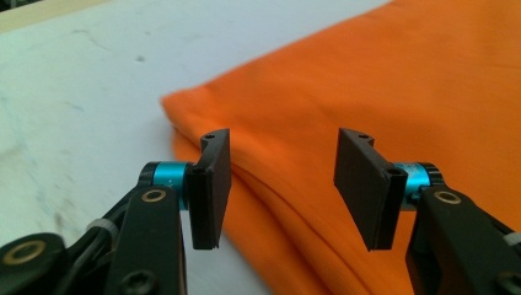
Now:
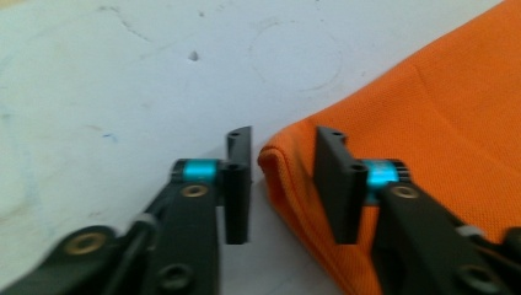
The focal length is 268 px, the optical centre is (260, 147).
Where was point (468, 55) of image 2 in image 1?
[325, 51]
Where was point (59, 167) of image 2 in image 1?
[41, 127]
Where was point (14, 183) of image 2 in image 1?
[8, 137]
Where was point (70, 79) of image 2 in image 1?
[51, 75]
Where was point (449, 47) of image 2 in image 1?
[312, 46]
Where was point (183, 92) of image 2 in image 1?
[131, 80]
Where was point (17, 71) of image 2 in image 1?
[12, 71]
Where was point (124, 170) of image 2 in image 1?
[86, 126]
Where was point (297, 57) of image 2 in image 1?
[212, 57]
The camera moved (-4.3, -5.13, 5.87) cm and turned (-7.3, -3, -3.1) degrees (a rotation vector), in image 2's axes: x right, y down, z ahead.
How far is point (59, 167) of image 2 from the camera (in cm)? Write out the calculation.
In image 1: (41, 127)
Lens distortion: small
Without the rotation = (41, 127) rotated by (7.3, 3, 3.1) degrees = (62, 82)
Parallax in y = 82 - 167 = -85 px
Pixels from centre = 82 - 147 = -65 px
Depth = (focal length * move down - pixels from centre * move ahead) / parallax = (268 * (-5.13) - (-65) * 5.87) / (-85) = (-1374.84 - (-381.55)) / (-85) = -993.29 / (-85) = 11.7 cm
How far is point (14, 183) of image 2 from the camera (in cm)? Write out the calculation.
In image 1: (8, 137)
Lens distortion: small
Without the rotation = (8, 137) rotated by (7.3, 3, 3.1) degrees = (31, 91)
Parallax in y = 91 - 183 = -92 px
Pixels from centre = 91 - 147 = -56 px
Depth = (focal length * move down - pixels from centre * move ahead) / parallax = (268 * (-5.13) - (-56) * 5.87) / (-92) = (-1374.84 - (-328.72)) / (-92) = -1046.12 / (-92) = 11.4 cm
